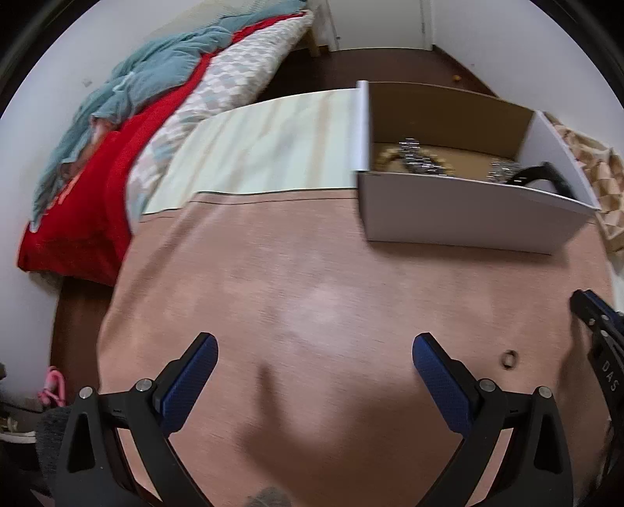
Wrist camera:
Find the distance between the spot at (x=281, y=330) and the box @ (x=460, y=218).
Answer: The segment joining the spot at (x=281, y=330) and the box @ (x=460, y=218) has a length of 5.4 in.
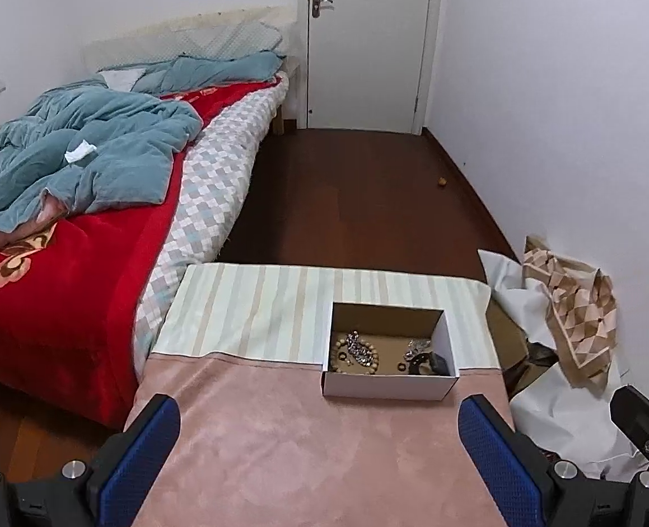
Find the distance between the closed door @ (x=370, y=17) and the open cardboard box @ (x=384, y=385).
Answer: The segment joining the closed door @ (x=370, y=17) and the open cardboard box @ (x=384, y=385) has a length of 91.2 in.
